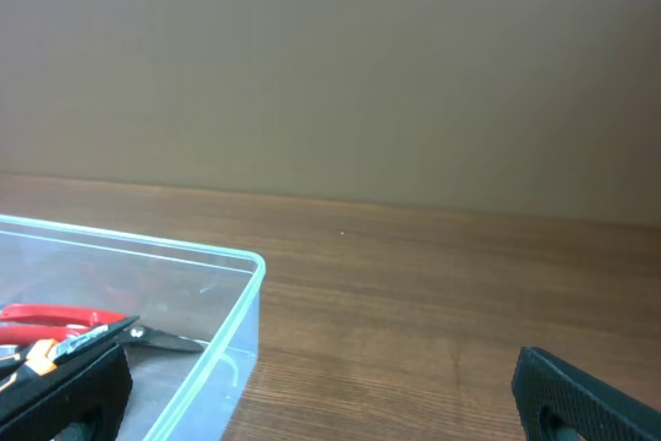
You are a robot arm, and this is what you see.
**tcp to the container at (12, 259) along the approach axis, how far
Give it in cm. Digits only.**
25

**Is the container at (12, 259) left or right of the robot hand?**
left

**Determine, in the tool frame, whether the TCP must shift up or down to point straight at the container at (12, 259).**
down

